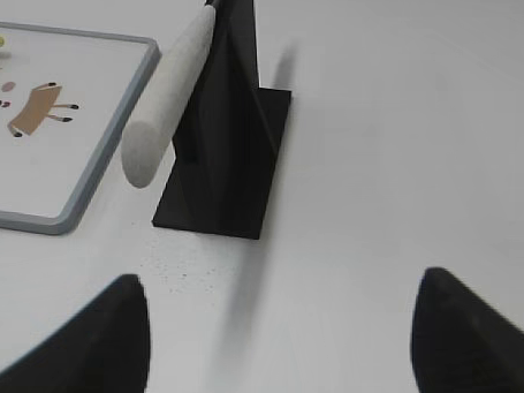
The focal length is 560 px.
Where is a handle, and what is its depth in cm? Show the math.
Pixel: (151, 128)
Opposite edges: (148, 84), (186, 102)
Apparent size = sqrt((186 - 148)^2 + (102 - 84)^2) = 42 px
Actual size: about 2.1 cm
Depth = focal length * actual size / apparent size = 560 * 2.1 / 42 = 28.0 cm
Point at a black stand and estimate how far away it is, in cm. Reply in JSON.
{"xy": [227, 138], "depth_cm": 38.3}
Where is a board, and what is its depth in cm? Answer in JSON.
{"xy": [23, 119], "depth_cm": 46.9}
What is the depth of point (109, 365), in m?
0.095
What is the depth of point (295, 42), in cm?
53.9
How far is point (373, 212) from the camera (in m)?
0.413
